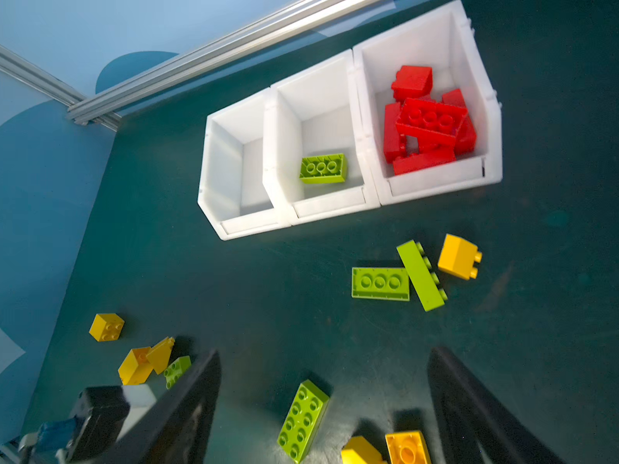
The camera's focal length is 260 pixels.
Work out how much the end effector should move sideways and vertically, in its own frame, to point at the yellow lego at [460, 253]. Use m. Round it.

Right by 0.14 m and down by 0.05 m

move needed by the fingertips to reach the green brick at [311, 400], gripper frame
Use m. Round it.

Left by 0.01 m, down by 0.20 m and forward by 0.11 m

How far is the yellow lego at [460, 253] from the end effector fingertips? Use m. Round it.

Roughly 0.22 m

